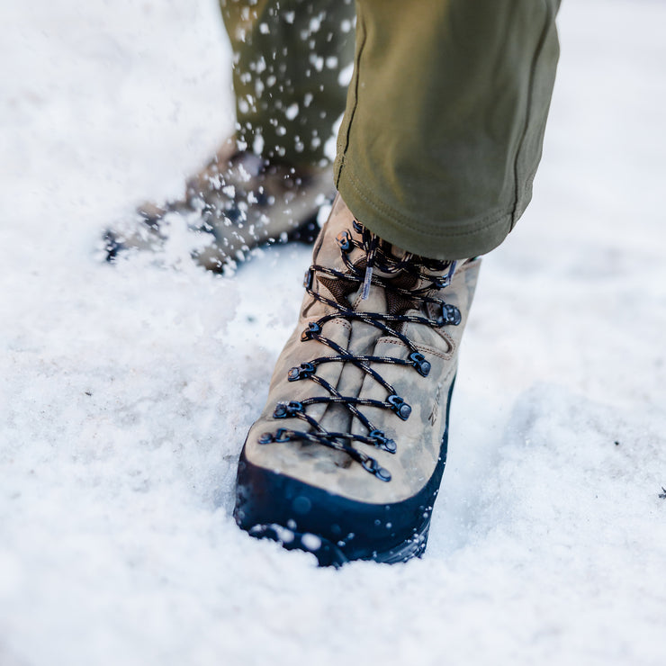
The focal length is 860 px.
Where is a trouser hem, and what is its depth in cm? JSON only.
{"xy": [431, 229], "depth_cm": 53.7}
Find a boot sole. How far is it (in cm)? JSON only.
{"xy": [335, 515], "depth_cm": 49.5}
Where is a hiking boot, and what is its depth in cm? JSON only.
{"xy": [358, 403], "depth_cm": 54.6}
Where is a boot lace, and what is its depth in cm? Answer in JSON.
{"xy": [384, 323], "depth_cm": 58.8}
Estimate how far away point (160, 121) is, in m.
0.76
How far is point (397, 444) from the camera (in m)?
0.54
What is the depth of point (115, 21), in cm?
74.1
